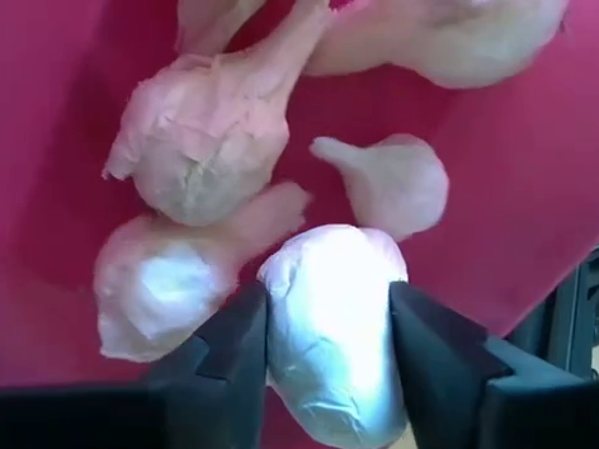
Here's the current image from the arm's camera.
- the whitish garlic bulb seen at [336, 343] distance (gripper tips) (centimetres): 2.5
